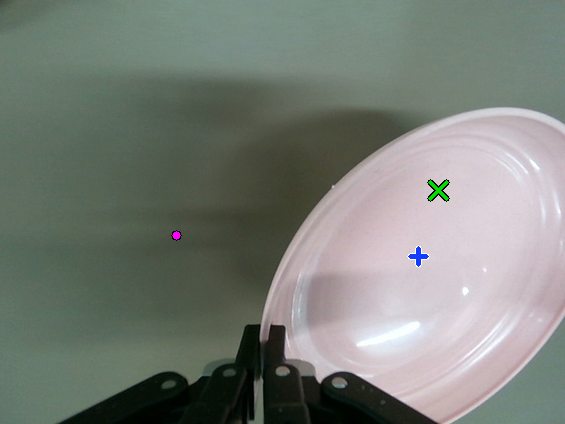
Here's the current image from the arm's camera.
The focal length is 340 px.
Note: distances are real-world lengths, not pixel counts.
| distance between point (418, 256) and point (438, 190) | 3.4 centimeters |
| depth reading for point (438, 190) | 14.9 centimeters |
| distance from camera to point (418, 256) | 16.4 centimeters |
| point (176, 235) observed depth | 29.5 centimeters |
